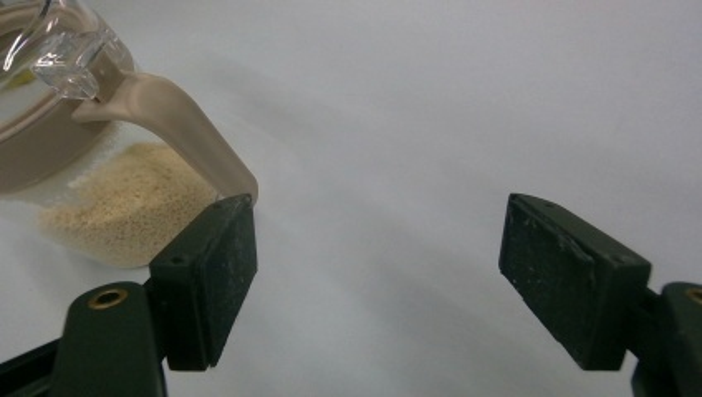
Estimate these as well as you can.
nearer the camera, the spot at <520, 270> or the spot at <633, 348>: spot at <633, 348>
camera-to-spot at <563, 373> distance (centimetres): 13
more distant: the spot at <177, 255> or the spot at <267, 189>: spot at <267, 189>
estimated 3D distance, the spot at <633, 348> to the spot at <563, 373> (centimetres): 8
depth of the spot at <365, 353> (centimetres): 14
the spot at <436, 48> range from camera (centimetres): 23
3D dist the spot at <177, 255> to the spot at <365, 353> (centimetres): 10
